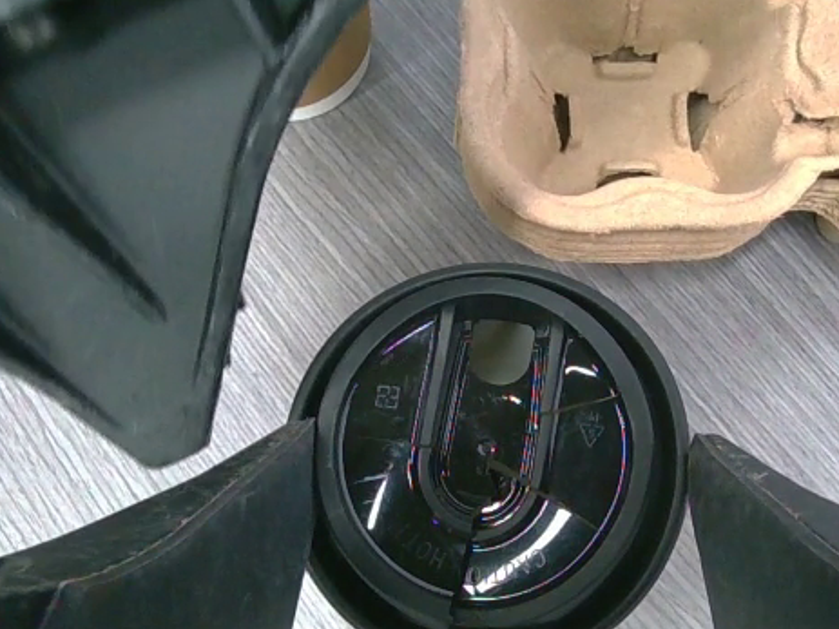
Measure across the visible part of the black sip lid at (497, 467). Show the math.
Actual span ≈ 7.5 cm
Opposite edges: (316, 489), (686, 445)
Span in pixels = √((686 − 316)² + (489 − 445)²) = 373 px
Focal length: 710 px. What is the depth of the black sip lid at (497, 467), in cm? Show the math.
Distance = focal length × actual span / span in pixels = 710 × 7.5 / 373 = 14.3 cm
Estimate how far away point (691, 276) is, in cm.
26.1
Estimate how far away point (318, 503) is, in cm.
14.2
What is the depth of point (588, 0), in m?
0.224
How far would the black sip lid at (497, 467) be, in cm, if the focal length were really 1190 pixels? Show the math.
Distance = focal length × actual span / span in pixels = 1190 × 7.5 / 373 = 23.9 cm
